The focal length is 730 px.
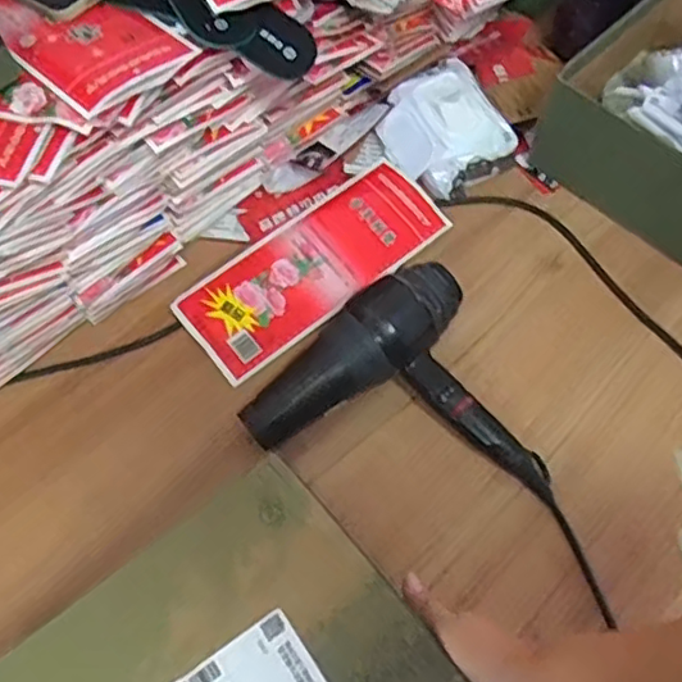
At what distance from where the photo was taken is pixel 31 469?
2.279 ft

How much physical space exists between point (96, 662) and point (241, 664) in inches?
3.85

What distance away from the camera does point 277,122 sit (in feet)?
2.586

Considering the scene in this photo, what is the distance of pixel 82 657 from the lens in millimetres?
494

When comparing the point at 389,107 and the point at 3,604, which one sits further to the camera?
the point at 389,107

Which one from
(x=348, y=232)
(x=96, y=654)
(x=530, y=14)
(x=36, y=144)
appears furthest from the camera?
(x=530, y=14)

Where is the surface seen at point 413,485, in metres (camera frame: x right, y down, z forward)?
(0.067, 0.133, 0.674)

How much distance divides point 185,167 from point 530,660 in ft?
1.767

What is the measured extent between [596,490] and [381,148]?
447mm

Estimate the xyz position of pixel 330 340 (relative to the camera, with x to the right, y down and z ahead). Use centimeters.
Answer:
(-1.0, -0.1, 67.9)

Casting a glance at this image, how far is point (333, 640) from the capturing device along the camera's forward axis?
1.626 feet

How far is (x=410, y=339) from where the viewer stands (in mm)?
677

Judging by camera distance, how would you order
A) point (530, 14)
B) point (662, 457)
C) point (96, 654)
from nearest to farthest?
point (96, 654) → point (662, 457) → point (530, 14)

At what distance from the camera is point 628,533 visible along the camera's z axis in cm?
66.1

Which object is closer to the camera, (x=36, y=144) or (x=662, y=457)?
(x=36, y=144)

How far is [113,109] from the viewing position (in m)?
0.613

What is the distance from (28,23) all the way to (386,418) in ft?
1.576

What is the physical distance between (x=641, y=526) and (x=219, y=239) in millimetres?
523

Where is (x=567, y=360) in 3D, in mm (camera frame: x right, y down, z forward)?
(228, 20, 735)

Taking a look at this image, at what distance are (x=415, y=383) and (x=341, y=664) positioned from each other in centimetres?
27.8

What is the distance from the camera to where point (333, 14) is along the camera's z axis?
2.484ft

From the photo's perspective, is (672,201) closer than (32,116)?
No

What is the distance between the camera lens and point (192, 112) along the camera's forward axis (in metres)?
0.684
